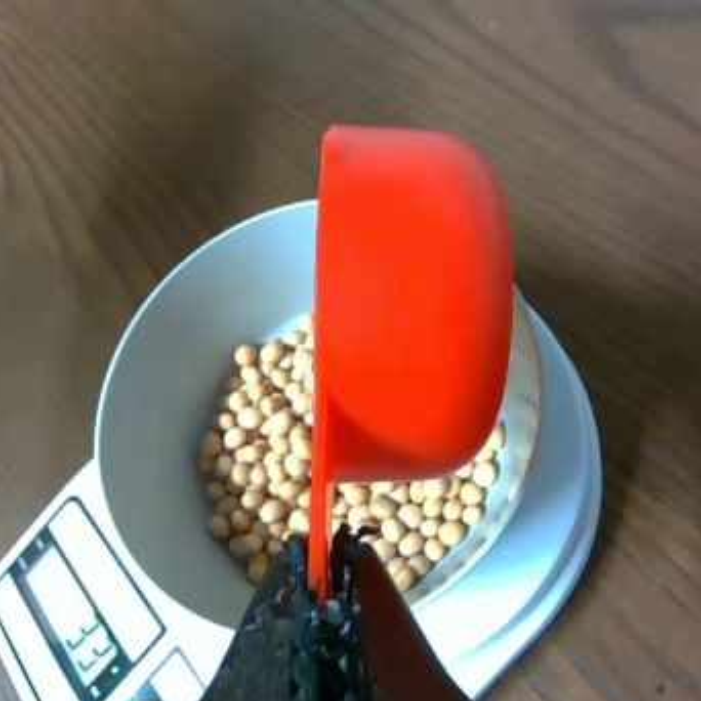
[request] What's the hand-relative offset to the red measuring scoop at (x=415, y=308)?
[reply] 1.6 cm to the right, 3.9 cm up and 1.9 cm forward.
